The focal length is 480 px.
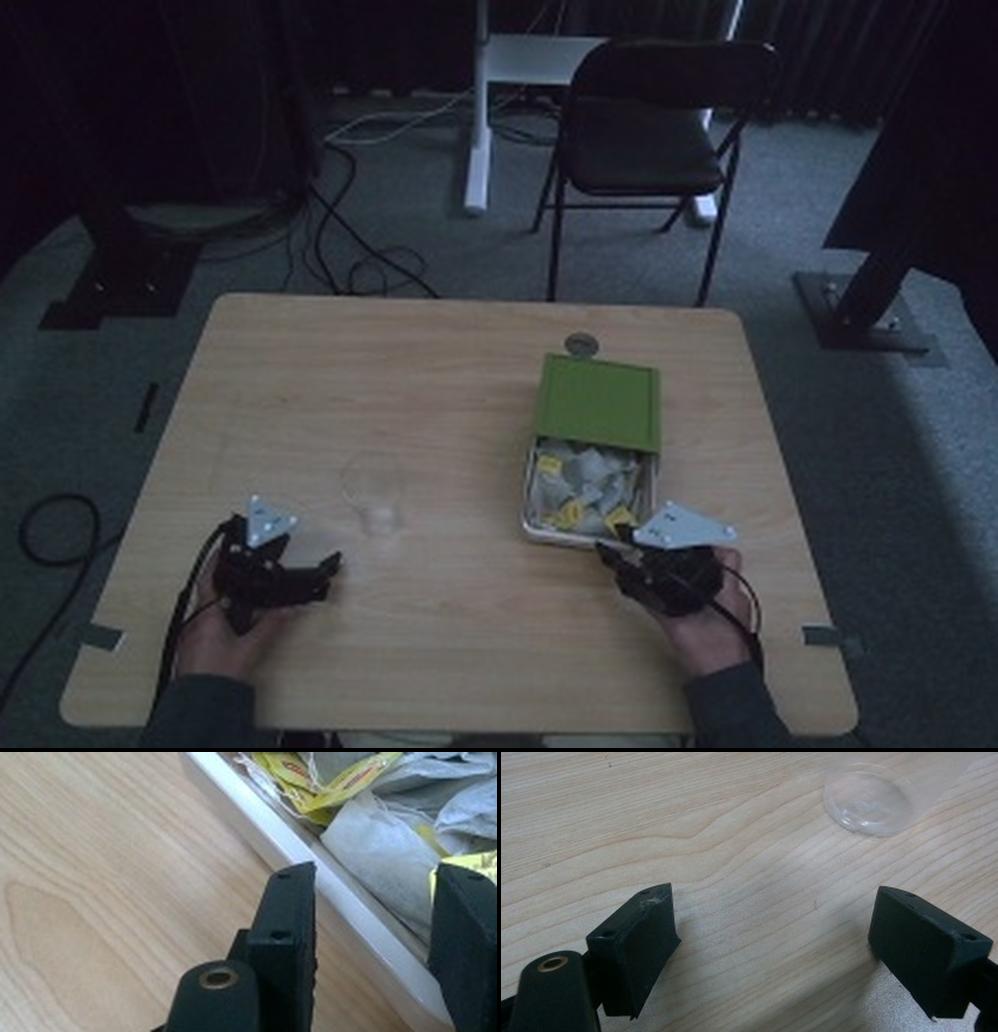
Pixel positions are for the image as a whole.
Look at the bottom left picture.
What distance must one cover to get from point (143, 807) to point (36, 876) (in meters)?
0.048

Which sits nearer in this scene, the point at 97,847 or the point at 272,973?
the point at 272,973

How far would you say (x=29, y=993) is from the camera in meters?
0.165

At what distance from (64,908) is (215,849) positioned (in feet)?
0.190

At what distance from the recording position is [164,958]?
0.555 feet

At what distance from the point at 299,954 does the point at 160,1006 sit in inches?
3.79

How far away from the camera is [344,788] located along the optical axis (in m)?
0.144

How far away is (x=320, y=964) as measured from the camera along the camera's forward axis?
6.42 inches

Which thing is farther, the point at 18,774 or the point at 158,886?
the point at 18,774

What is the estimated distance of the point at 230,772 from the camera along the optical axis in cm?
15.3

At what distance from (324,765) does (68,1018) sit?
0.115 meters

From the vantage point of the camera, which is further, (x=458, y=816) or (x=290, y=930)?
(x=458, y=816)

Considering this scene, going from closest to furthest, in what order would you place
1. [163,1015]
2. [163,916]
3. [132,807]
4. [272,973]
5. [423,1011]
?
[272,973] → [423,1011] → [163,1015] → [163,916] → [132,807]

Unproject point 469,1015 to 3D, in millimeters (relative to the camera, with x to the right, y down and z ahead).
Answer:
(38, 21, 77)

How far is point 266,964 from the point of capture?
7.5cm

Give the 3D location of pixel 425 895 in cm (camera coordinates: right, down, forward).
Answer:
(4.5, 0.1, 11.6)

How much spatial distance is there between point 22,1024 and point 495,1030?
140 mm

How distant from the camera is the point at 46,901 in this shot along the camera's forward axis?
185mm

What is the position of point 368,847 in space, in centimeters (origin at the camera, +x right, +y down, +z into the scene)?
(3.3, -1.2, 12.5)

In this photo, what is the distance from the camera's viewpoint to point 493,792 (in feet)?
0.429

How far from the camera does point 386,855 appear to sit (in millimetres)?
121

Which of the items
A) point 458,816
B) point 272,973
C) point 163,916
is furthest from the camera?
point 163,916

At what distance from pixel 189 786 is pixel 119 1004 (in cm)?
9.9
